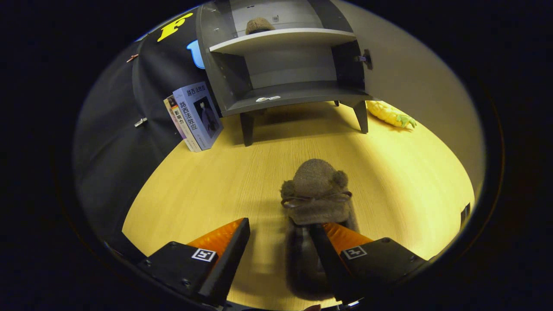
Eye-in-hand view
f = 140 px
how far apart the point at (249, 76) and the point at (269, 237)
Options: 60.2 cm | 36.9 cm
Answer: 60.2 cm
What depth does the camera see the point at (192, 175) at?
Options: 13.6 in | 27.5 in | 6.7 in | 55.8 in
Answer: 13.6 in
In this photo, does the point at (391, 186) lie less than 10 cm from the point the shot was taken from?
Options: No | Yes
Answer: No
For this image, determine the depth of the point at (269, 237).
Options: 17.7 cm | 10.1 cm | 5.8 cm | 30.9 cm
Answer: 17.7 cm
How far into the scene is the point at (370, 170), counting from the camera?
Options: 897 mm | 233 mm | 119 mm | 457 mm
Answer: 233 mm
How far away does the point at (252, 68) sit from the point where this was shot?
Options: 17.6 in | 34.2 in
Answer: 17.6 in
